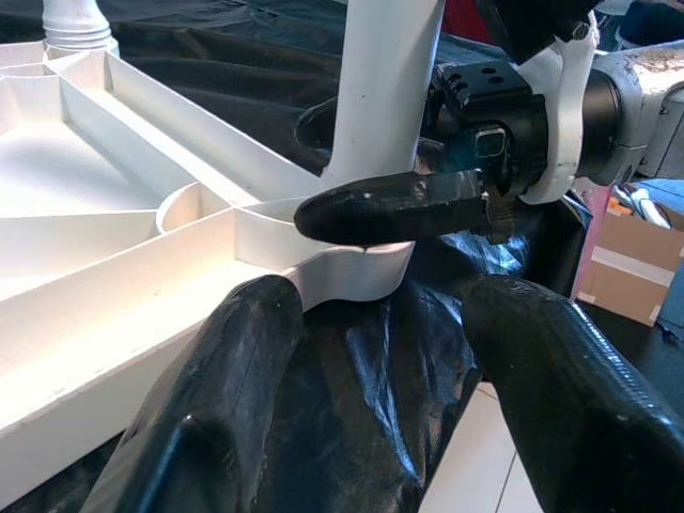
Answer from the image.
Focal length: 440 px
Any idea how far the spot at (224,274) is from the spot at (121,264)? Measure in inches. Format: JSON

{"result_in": 1.7}

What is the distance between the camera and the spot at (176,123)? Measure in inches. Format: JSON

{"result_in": 10.9}

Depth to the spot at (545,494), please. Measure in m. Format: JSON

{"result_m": 0.071}

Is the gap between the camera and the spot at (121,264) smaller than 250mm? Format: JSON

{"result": true}

